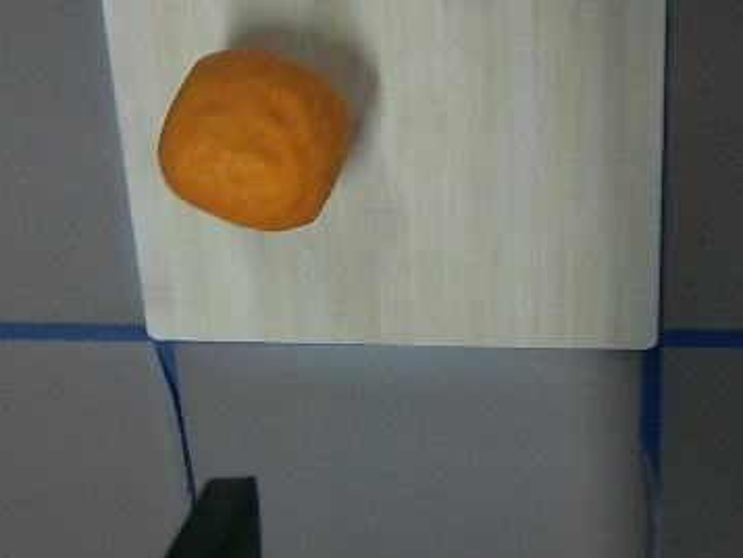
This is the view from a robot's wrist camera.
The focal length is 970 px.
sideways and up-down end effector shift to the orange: left 9.3 centimetres, up 4.0 centimetres
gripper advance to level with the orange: 20.5 centimetres
